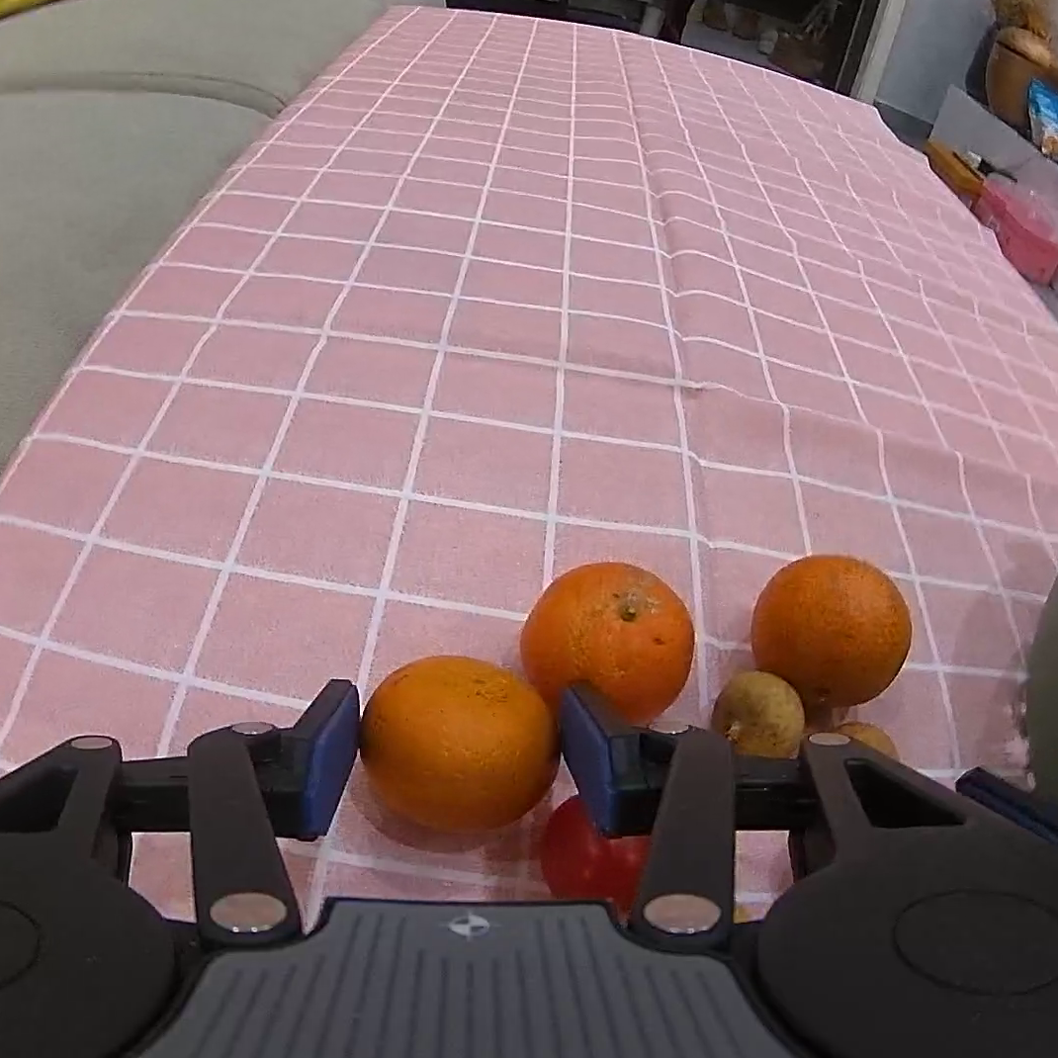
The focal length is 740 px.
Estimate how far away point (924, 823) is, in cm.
7.3
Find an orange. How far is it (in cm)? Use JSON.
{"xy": [455, 735], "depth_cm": 13.5}
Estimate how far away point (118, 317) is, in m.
0.283
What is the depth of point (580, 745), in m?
0.126
